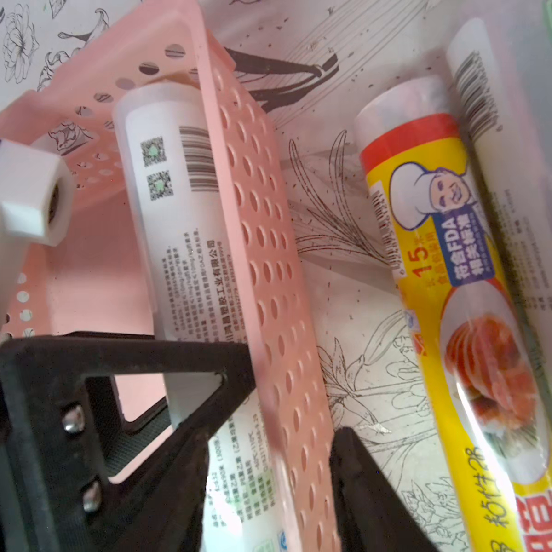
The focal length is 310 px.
**Distance between end-effector fingertips and the pink basket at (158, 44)? Use centimeters. Just the number.**
14.1

